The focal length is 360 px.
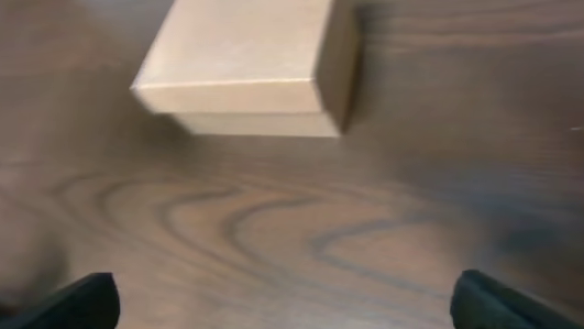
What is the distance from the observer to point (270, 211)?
0.363 m

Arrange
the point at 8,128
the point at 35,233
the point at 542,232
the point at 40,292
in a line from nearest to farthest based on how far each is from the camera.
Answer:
1. the point at 542,232
2. the point at 40,292
3. the point at 35,233
4. the point at 8,128

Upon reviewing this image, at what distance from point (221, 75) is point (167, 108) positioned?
8.9cm

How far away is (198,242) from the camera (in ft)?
1.244

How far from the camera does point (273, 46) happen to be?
313 millimetres

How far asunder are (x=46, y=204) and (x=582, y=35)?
0.659 metres

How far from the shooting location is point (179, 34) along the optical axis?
0.367 m

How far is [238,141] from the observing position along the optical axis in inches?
16.45

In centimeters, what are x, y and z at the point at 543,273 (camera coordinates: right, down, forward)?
(18.3, 7.9, 26.2)

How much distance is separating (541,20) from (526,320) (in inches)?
14.97

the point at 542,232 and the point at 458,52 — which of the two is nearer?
the point at 542,232

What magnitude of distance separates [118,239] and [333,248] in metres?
0.265

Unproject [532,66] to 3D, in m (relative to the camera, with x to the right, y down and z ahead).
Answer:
(0.221, -0.090, 0.331)

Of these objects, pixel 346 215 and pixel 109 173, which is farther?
pixel 109 173

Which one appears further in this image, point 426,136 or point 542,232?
point 426,136

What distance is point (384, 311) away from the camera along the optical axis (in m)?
0.288

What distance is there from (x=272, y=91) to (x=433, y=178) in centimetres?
16.2

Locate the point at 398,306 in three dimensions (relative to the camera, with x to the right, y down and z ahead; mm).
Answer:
(85, 114, 286)

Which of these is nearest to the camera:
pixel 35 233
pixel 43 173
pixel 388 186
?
pixel 388 186

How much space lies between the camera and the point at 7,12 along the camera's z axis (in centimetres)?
84.9

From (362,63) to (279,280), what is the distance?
0.815 feet

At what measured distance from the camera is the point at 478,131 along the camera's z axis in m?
0.323

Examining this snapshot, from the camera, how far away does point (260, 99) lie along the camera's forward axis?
1.059ft
